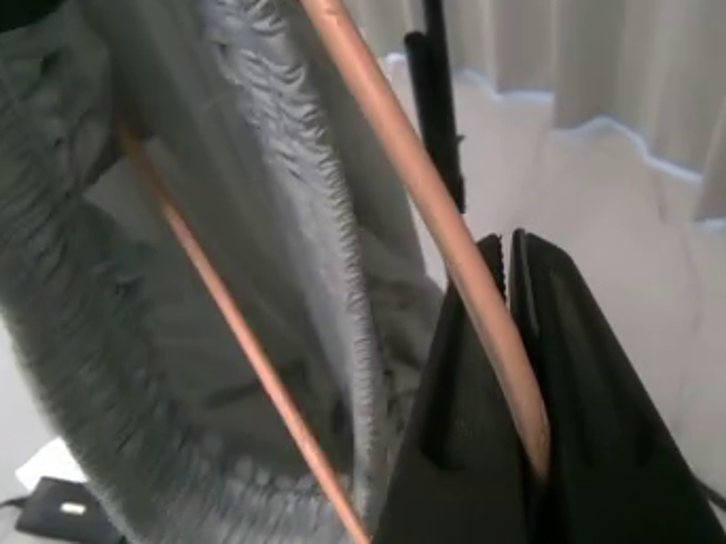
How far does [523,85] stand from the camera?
1.617m

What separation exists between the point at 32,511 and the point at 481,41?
134.4 cm

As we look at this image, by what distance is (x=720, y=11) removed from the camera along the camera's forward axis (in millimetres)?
1085

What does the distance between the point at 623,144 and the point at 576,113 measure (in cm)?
12.7

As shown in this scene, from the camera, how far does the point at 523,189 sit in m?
1.498

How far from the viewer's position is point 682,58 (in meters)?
1.194

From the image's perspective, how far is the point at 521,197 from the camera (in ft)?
4.871

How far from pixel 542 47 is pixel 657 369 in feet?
2.513

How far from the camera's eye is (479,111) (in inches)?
65.25

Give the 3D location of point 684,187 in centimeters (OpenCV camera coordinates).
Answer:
(69.5, -18.4, 139.9)

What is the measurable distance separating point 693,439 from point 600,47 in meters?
0.791

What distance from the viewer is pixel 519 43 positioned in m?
1.529

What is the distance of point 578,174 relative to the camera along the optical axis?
1487 millimetres

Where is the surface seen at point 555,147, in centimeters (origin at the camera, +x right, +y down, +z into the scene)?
(44.8, -29.1, 154.3)

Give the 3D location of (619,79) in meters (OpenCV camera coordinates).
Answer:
(0.539, -0.407, 1.380)

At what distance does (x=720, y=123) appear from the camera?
46.31 inches
